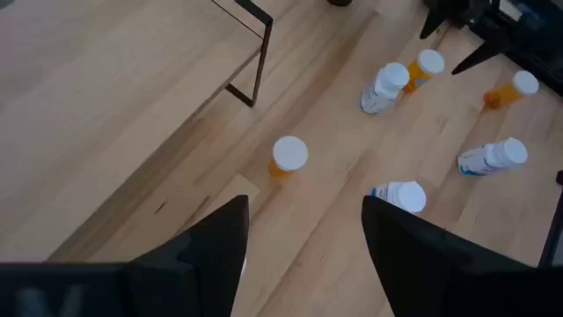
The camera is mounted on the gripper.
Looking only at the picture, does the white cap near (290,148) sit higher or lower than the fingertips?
higher

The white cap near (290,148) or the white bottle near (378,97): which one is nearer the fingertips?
white cap

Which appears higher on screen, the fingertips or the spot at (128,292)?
the fingertips

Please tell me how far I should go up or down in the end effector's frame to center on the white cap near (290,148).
down: 5.3 cm

